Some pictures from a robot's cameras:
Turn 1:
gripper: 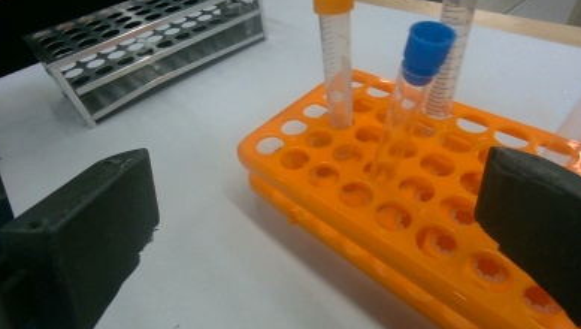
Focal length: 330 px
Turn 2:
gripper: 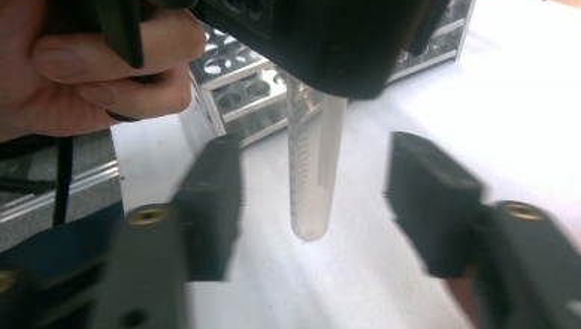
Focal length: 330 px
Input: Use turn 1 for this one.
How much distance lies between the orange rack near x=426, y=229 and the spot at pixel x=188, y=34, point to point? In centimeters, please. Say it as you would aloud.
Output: thirty-four centimetres
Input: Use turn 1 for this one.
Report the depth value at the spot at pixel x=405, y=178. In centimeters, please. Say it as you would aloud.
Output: eighteen centimetres
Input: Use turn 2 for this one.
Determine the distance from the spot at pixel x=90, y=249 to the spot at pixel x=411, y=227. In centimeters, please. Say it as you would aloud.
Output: twenty-eight centimetres
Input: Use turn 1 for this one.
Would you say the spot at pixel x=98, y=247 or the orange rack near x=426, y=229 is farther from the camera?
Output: the orange rack near x=426, y=229
